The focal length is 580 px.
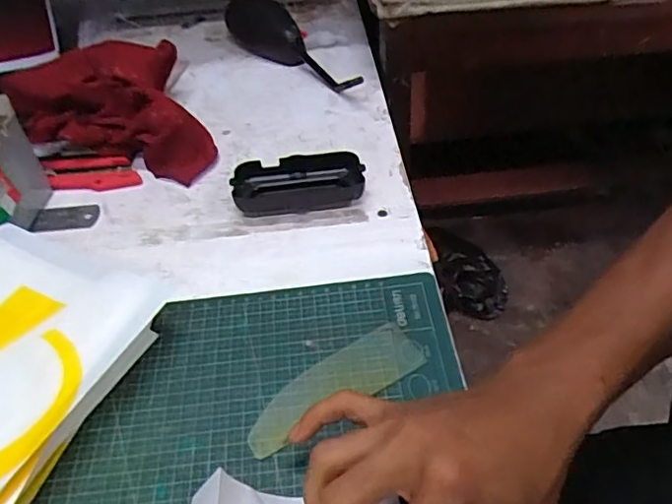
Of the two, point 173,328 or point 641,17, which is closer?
point 173,328

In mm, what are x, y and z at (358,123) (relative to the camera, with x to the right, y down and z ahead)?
(24, -138, 621)

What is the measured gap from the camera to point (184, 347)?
0.413m

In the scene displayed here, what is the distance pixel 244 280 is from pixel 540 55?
18.72 inches

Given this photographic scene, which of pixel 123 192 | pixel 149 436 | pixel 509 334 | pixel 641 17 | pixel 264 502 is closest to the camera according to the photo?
pixel 264 502

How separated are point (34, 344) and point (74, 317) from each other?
0.095 feet

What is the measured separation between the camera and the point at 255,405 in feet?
1.229

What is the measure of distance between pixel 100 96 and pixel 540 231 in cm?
124.9

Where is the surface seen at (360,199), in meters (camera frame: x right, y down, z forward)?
(0.021, -0.046, 0.511)

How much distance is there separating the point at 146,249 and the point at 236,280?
9.5 centimetres

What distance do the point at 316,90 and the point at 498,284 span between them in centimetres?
82.3

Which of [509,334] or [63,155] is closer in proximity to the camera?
[63,155]

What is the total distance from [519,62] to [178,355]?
0.540 m

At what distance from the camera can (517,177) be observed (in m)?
1.209

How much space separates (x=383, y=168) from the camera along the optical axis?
55.0 centimetres

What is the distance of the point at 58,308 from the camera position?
0.410 meters

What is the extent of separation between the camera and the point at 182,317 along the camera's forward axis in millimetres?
434

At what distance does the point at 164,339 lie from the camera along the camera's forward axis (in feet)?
1.378

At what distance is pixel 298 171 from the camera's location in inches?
21.05

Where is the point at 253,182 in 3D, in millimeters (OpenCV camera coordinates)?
(-75, -64, 532)

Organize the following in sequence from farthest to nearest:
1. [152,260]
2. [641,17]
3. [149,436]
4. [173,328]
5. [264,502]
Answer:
[641,17], [152,260], [173,328], [149,436], [264,502]

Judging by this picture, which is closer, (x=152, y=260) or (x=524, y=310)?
(x=152, y=260)

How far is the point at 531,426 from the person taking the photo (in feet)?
0.946
